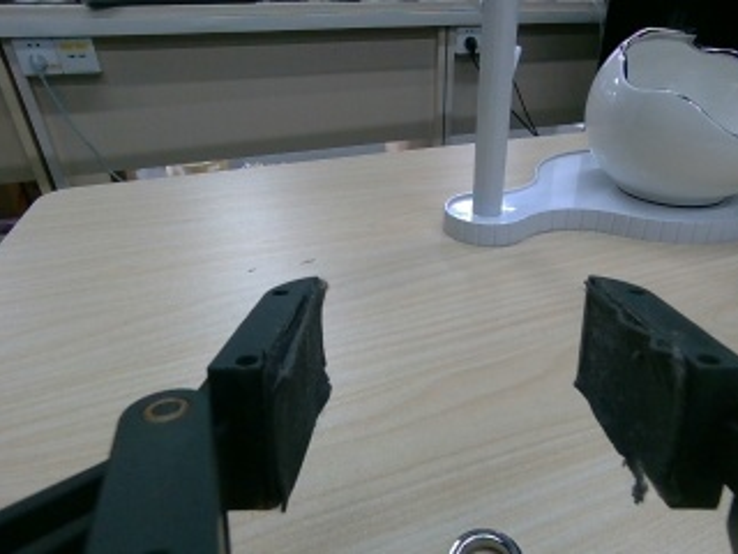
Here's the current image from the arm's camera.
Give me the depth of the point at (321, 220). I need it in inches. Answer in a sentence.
From the lens, the point at (321, 220) is about 14.5 inches away.

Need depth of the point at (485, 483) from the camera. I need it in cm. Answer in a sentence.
The range from the camera to the point at (485, 483) is 16.8 centimeters.

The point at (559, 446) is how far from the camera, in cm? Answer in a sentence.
From the lens, the point at (559, 446) is about 17.9 centimeters away.

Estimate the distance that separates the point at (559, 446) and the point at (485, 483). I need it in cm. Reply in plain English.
Straight-line distance, the point at (559, 446) to the point at (485, 483): 3.3 centimeters.

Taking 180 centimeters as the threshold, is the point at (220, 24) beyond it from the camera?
no

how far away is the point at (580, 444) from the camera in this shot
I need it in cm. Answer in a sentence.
In camera coordinates, the point at (580, 444) has a depth of 17.9 centimeters.

